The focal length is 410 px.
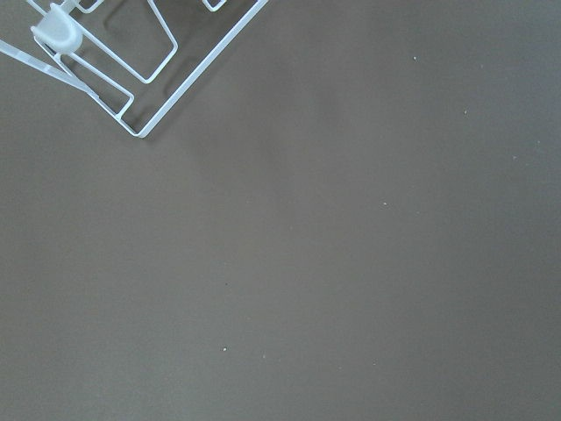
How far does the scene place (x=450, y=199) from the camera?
36.9cm

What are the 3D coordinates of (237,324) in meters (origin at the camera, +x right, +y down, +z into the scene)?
(-0.040, 0.106, 0.384)

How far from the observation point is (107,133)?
0.379m

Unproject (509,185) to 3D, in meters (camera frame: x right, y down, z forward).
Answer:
(0.206, -0.025, 0.366)

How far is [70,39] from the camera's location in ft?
0.714

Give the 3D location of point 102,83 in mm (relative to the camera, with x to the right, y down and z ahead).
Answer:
(-165, -119, 376)

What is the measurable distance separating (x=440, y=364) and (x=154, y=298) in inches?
10.80

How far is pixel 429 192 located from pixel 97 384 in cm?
36.4

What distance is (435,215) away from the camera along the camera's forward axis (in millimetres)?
371

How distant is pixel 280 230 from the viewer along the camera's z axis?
0.377 m

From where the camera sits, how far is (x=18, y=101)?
1.251 feet

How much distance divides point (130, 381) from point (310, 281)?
0.656 ft

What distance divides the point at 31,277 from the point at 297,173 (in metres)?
0.273

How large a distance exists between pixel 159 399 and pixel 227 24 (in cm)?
35.7

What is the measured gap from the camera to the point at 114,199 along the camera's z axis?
38.3 cm

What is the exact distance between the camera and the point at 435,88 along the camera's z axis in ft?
1.195

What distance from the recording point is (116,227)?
384 millimetres

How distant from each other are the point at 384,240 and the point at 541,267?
0.144 metres
